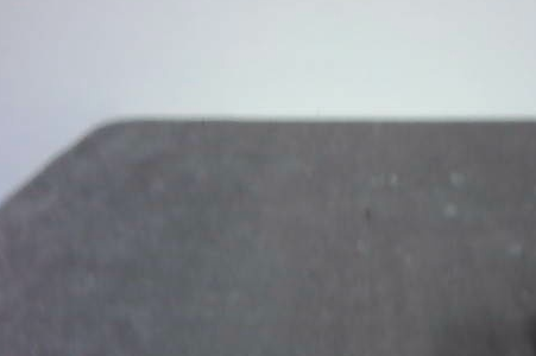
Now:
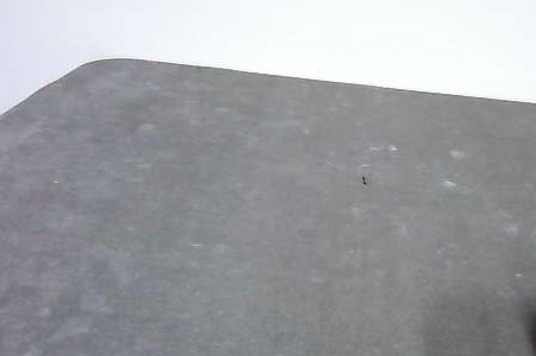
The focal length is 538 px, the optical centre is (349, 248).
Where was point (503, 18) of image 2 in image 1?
[489, 42]
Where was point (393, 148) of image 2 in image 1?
[394, 180]
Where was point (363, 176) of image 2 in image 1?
[366, 210]
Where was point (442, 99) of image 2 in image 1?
[439, 125]
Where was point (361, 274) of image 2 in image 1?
[371, 308]
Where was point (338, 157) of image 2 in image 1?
[340, 194]
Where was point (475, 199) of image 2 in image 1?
[477, 223]
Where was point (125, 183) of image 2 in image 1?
[140, 241]
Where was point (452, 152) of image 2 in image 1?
[451, 177]
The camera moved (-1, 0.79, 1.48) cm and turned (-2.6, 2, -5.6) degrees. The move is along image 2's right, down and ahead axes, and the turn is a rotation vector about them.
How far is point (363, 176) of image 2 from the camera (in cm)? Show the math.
Same point in image 1: (366, 210)
Lens distortion: small
Without the rotation = (366, 210) rotated by (2.6, -2, 5.6) degrees = (352, 186)
Shift in x = 352 - 363 = -11 px
Pixels from centre = 352 - 349 = 3 px
Depth = (focal length × move right - pixels from centre × move ahead) / shift = (538 × (-1) - 3 × 1.48) / (-11) = (-538 - 4.44) / (-11) = -542.44 / (-11) = 49.3 cm
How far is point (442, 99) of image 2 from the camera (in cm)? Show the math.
Same point in image 1: (439, 125)
Lens distortion: small
Without the rotation = (439, 125) rotated by (2.6, -2, 5.6) degrees = (434, 108)
Shift in y = 108 - 99 = 9 px, too small to triangulate
Depth ≈ 71.0 cm
